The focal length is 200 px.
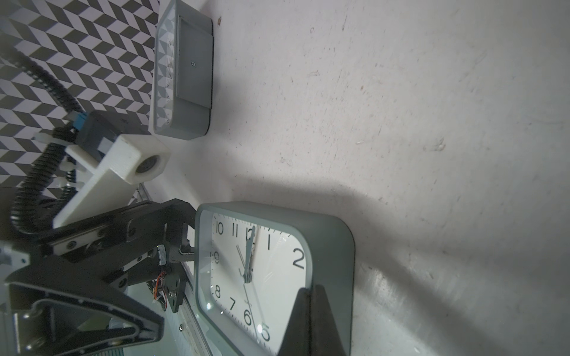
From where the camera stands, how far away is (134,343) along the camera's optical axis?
0.441 ft

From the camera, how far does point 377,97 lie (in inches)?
4.71

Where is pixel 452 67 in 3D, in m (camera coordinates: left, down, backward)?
(-0.078, -0.052, -0.097)

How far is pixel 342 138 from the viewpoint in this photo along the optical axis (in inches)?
5.26

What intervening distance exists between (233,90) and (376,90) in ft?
0.54

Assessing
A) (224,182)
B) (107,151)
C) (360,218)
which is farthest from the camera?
(224,182)

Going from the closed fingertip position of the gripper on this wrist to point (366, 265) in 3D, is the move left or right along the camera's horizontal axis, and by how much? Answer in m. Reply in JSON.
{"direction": "right", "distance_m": 0.044}

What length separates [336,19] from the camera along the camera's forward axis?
141 millimetres

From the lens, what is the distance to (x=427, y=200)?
10.1 centimetres

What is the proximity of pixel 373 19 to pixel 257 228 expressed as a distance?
0.492ft

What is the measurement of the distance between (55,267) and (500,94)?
251mm

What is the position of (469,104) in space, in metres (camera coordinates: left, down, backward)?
(-0.082, -0.034, -0.092)

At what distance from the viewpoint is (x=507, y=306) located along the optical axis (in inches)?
3.21

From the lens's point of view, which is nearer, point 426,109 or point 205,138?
point 426,109

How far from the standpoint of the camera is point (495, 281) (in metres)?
0.08

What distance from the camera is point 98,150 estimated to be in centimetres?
15.0

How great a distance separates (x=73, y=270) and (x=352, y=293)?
0.18 m

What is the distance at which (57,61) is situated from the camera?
43.3 centimetres

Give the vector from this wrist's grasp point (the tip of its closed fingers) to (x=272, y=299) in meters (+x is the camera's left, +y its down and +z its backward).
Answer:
(0.014, 0.026, -0.045)

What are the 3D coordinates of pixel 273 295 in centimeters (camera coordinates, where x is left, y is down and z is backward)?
(1.3, 7.4, -13.9)

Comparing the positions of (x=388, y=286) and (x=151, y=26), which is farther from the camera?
(x=151, y=26)

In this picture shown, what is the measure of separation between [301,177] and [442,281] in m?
0.10

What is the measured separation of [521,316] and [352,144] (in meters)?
0.10

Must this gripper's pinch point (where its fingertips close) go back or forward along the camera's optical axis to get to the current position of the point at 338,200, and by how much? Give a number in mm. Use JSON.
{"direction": "forward", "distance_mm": 38}

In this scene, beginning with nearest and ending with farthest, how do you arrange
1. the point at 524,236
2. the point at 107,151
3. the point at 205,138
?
the point at 524,236, the point at 107,151, the point at 205,138

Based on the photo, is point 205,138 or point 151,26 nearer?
point 205,138

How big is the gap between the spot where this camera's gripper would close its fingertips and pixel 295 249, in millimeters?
31
